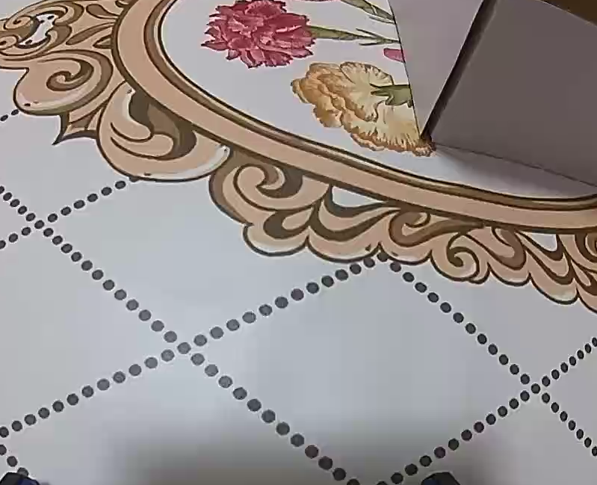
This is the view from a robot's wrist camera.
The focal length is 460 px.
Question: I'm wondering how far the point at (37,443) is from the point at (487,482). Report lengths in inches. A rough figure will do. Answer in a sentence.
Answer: The distance of the point at (487,482) from the point at (37,443) is about 5 inches.

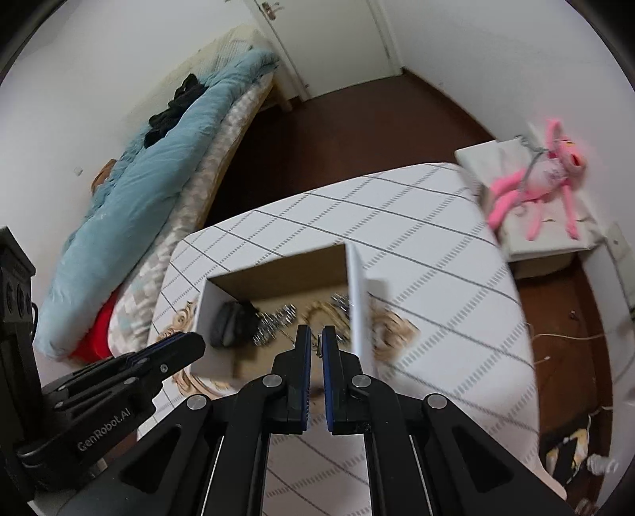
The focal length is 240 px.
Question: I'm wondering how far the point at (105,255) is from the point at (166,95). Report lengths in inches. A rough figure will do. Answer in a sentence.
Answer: The distance of the point at (166,95) from the point at (105,255) is about 75 inches.

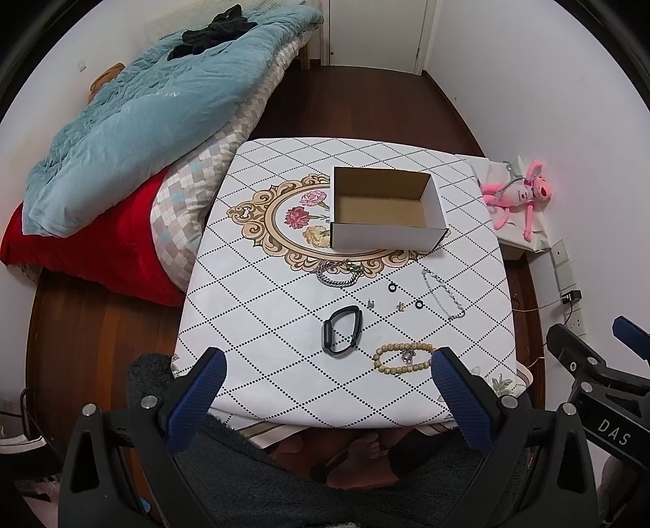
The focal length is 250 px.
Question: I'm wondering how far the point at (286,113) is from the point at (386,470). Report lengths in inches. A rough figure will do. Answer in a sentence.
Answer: The distance of the point at (386,470) from the point at (286,113) is about 66 inches.

